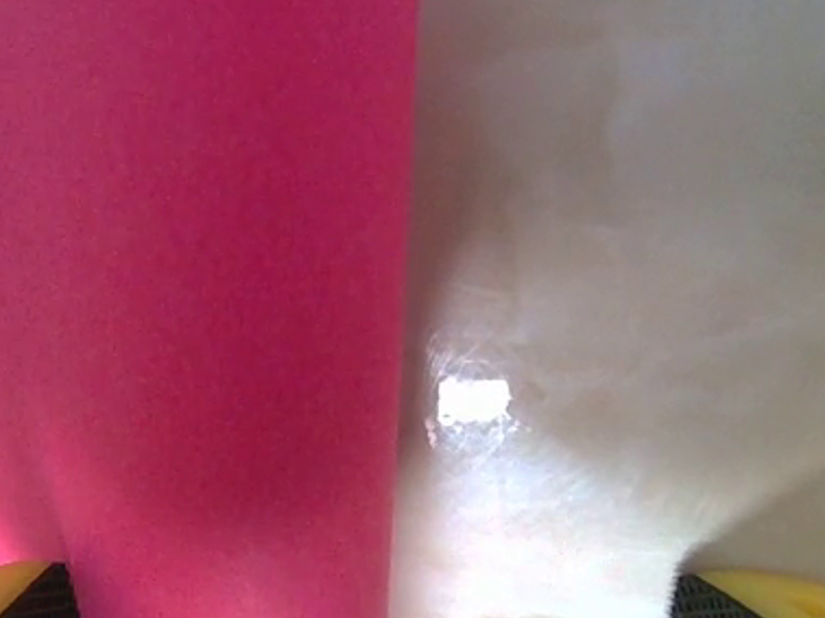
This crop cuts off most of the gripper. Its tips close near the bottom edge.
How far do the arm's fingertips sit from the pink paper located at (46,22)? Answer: Approximately 0.067 meters.
